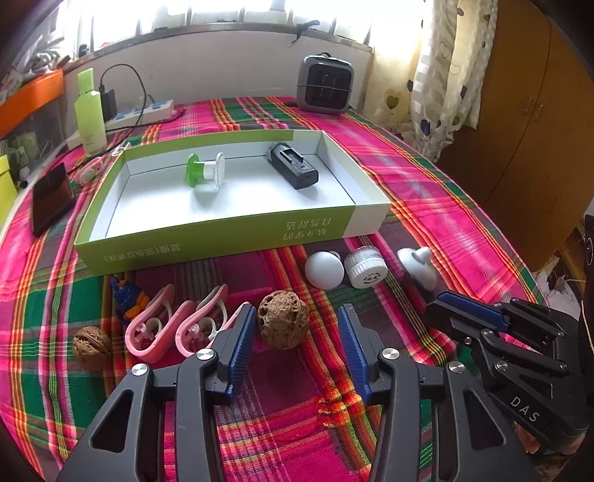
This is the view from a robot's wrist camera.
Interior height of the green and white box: 3.4 centimetres
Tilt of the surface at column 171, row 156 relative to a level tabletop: 83 deg
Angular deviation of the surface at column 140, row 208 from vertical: 89 deg
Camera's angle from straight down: 43 deg
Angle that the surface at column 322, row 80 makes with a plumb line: 8 deg
